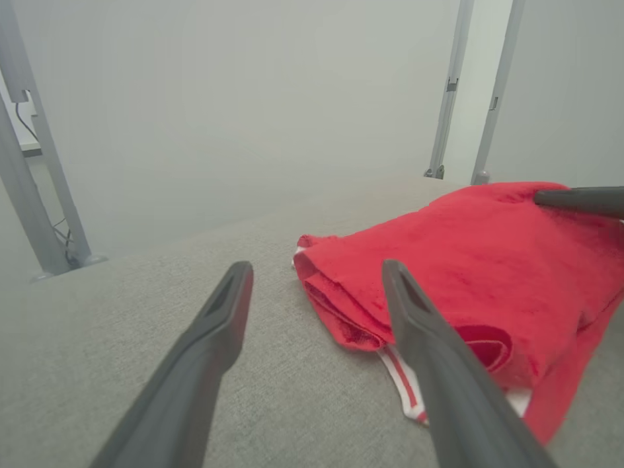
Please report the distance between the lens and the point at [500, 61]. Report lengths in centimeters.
90.5 centimeters.
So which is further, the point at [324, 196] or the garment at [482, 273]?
The point at [324, 196].
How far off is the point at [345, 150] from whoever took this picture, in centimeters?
83.9 centimeters.
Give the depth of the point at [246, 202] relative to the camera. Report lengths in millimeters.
724 millimeters.
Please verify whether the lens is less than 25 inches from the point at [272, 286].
Yep.
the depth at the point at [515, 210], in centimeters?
25.6 centimeters.
